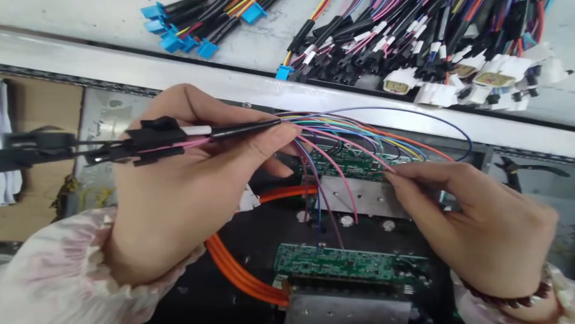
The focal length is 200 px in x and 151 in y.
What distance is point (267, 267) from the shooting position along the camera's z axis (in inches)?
8.74

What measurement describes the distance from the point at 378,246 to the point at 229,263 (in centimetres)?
14.9

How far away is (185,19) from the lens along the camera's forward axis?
0.597ft

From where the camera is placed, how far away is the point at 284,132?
0.379 ft

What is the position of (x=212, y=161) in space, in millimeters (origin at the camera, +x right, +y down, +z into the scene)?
(-38, -1, 106)

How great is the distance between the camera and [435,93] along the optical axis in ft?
0.601

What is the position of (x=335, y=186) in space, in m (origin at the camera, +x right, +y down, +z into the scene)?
(0.041, 0.027, 0.177)

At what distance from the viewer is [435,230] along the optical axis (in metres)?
0.143

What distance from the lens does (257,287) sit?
202mm

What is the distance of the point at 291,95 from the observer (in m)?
0.183

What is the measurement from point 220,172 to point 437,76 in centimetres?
21.8

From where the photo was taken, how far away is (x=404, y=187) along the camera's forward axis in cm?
15.5

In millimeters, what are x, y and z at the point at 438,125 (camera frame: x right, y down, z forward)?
(156, -50, 200)

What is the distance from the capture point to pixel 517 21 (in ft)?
0.503
